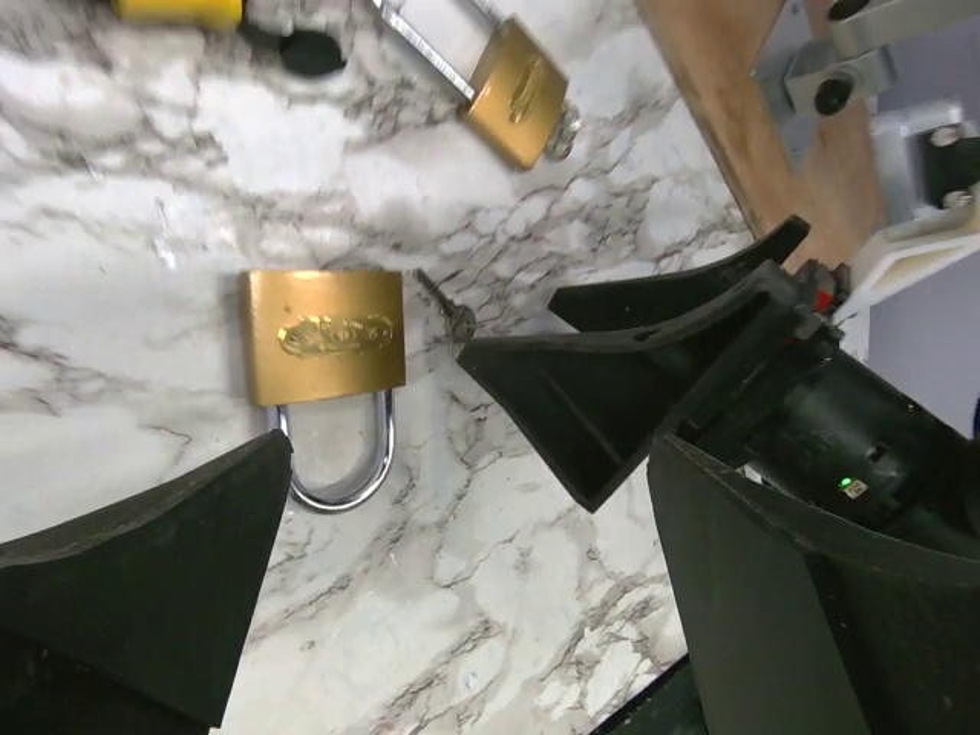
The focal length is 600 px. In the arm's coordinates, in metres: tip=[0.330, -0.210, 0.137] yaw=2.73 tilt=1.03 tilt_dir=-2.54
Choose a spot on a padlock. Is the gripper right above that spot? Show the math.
Padlock: at (325, 336)
Where the gripper would land: (283, 409)
Gap right in the image ≈ 0.010 m
Gap up in the image ≈ 0.029 m
Image right, in the arm's axes = (cos(yaw), sin(yaw)) = (cos(2.73), sin(2.73)) = (-0.916, 0.400)
Image up, in the arm's axes = (-sin(yaw), cos(yaw)) = (-0.400, -0.916)
Move = gap right × image right + gap up × image up = 0.010 × (-0.916, 0.400) + 0.029 × (-0.400, -0.916) = (-0.021, -0.023) m
New position = tip + move = (0.330, -0.210) + (-0.021, -0.023) = (0.309, -0.233) m
Distance to move = √((-0.021)² + (-0.023)²) = 0.031 m
Lined up (within 0.02 m)? 0.031 ≥ 0.02, so no
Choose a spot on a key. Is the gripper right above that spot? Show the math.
Key: at (461, 320)
Where the gripper would land: (283, 409)
Gap right in the image ≈ 0.087 m
Gap up in the image ≈ 0.037 m
Image right, in the arm's axes = (cos(yaw), sin(yaw)) = (cos(2.73), sin(2.73)) = (-0.916, 0.400)
Image up, in the arm's axes = (-sin(yaw), cos(yaw)) = (-0.400, -0.916)
Move = gap right × image right + gap up × image up = 0.087 × (-0.916, 0.400) + 0.037 × (-0.400, -0.916) = (-0.094, 0.001) m
New position = tip + move = (0.330, -0.210) + (-0.094, 0.001) = (0.236, -0.209) m
Distance to move = √((-0.094)² + 0.001²) = 0.094 m
Lined up (within 0.02 m)? 0.094 ≥ 0.02, so no
